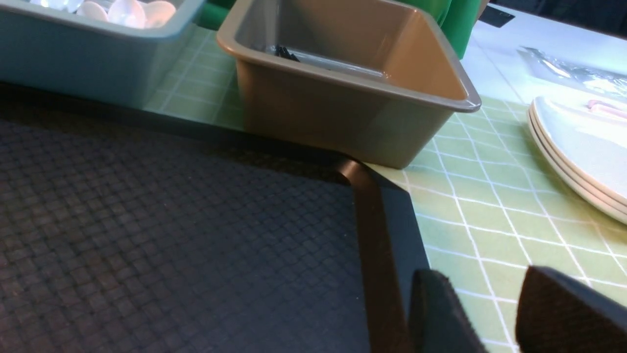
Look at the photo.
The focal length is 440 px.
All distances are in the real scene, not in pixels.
Based on this photo, what's the distance between pixel (274, 18) and pixel (578, 39)? Round it.
About 97 cm
Based on this photo, what's the distance between pixel (493, 141) and pixel (223, 233)? Round it.
About 37 cm
Based on this photo, what's the distance between pixel (8, 209) and pixel (189, 223)? Round it.
About 11 cm
what depth is pixel (223, 233) at
Round it.
About 30 cm
Could you estimate how far pixel (517, 169) is from the camera? Round it.
About 49 cm
What depth does the camera see pixel (8, 209) at? Round it.
About 28 cm
